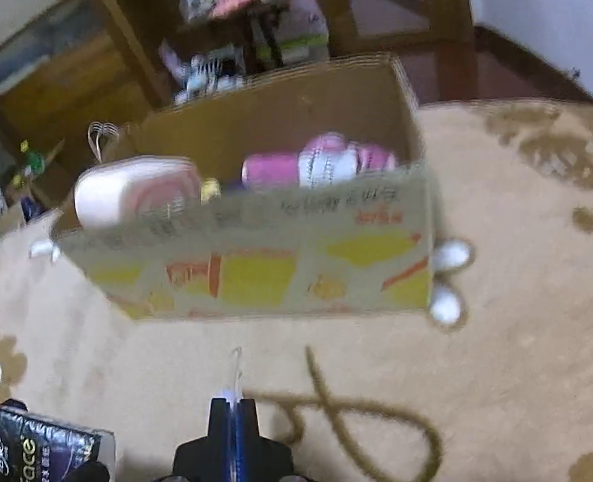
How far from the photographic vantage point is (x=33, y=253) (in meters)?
0.436

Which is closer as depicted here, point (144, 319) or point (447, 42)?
point (144, 319)

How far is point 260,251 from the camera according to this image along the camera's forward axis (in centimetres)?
21.0

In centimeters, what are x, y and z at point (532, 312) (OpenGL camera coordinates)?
(15.2, -3.6, -20.5)

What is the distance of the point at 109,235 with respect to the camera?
210 mm

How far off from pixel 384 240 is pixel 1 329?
1.417ft

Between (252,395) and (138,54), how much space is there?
126.8 centimetres

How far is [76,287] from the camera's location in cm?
35.2

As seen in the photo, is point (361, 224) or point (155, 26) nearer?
point (361, 224)

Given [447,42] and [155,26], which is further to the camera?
[447,42]

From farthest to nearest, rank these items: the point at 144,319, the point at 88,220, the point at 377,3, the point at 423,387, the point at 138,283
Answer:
the point at 377,3 → the point at 144,319 → the point at 138,283 → the point at 88,220 → the point at 423,387

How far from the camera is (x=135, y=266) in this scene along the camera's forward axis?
0.234m

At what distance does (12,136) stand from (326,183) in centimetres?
166.5

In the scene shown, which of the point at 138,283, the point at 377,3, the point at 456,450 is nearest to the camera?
the point at 456,450

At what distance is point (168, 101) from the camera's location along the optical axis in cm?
127.5

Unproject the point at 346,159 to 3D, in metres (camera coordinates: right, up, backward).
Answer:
(0.035, 0.056, -0.253)

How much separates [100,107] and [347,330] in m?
1.454

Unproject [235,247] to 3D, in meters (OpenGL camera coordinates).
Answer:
(-0.034, -0.003, -0.210)

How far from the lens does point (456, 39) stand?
1.730 meters

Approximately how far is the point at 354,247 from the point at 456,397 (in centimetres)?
10.1

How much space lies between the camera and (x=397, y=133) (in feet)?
0.961

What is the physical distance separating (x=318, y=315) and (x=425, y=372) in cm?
8.3

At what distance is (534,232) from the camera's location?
0.801 ft
